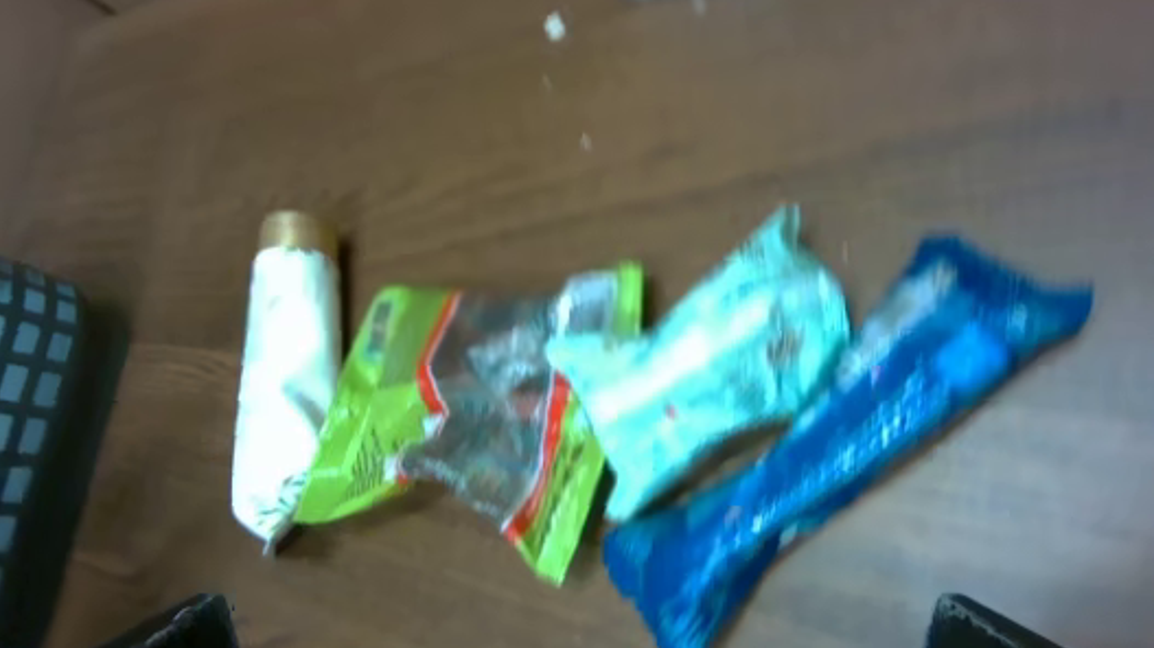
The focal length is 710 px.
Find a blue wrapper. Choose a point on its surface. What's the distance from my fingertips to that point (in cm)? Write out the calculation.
Where the fingertips would meet: pixel (574, 632), depth ≈ 9.5 cm
Blue wrapper: pixel (964, 320), depth ≈ 23.3 cm
Ahead = object depth - fingertip depth = 23.3 - 9.5 = 13.8 cm
Right of the fingertips ≈ 12.9 cm
Down from the fingertips ≈ -5.2 cm
Distance = √(ahead² + right² + down²) = √(13.8² + 12.9² + (-5.2)²) = 19.6 cm
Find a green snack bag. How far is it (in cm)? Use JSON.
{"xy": [454, 410], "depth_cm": 35.4}
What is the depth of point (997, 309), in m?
0.23
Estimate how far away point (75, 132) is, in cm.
78.0
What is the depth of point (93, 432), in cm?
57.6
